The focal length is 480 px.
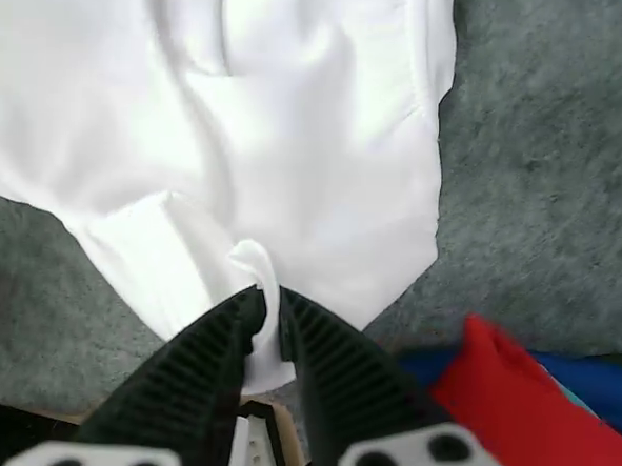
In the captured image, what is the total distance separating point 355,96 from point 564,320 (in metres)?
0.16

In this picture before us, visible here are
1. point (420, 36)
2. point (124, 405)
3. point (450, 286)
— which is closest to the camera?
point (124, 405)

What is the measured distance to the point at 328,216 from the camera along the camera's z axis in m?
0.20

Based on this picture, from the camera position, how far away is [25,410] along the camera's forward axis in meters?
0.28

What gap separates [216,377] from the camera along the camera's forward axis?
0.313ft

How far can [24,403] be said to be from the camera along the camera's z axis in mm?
275

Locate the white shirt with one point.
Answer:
(275,123)

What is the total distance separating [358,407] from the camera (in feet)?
0.29

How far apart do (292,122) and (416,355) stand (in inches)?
5.59

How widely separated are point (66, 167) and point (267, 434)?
17.5 cm

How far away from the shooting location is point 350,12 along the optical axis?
0.19m

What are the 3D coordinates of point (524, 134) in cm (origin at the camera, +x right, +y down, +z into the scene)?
(9.7, -4.5, 21.9)

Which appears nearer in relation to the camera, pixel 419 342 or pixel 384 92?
pixel 384 92

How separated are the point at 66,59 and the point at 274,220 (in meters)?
0.11

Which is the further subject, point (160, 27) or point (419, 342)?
point (419, 342)

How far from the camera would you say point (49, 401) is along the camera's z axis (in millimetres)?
273

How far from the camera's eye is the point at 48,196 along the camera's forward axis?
203 mm

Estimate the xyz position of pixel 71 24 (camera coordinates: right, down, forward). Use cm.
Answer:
(-9.7, -8.4, 19.3)
